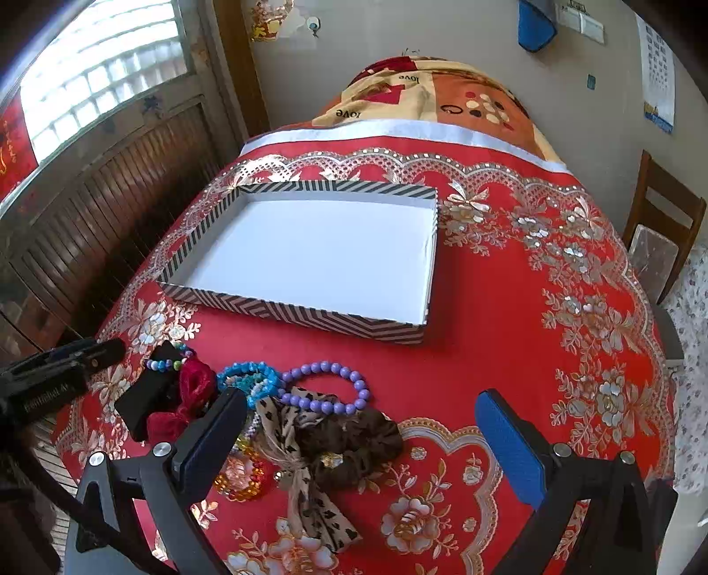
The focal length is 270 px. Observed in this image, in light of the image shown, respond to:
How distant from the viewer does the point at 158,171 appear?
1.494 feet

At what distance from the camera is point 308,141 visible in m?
0.459

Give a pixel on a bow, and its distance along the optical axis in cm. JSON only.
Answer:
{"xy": [294, 472], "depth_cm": 17.5}

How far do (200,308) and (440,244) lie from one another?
11.93 inches

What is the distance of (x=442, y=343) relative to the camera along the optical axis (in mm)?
241

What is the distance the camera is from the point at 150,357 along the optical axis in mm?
229

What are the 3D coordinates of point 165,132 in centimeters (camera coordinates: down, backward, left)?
(-43.6, -42.4, 45.9)

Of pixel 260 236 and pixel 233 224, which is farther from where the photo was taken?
pixel 233 224

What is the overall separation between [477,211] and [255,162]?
1.413 ft

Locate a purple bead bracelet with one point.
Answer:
[327,385]

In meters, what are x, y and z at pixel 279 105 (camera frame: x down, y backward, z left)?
(-0.687, -0.677, 0.252)

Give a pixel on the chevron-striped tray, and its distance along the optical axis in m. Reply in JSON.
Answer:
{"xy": [416, 247], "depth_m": 0.313}

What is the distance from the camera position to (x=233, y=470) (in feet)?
0.616

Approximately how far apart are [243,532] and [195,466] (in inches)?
6.50

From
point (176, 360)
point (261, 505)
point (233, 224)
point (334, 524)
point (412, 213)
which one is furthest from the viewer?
point (233, 224)

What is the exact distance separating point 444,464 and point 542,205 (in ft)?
1.366

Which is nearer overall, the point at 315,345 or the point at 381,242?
the point at 315,345

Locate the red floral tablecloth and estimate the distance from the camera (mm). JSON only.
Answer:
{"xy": [509, 336], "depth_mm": 236}

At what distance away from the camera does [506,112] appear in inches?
16.92

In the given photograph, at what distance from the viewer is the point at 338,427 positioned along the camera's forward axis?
189 millimetres

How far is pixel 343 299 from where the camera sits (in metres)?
0.279
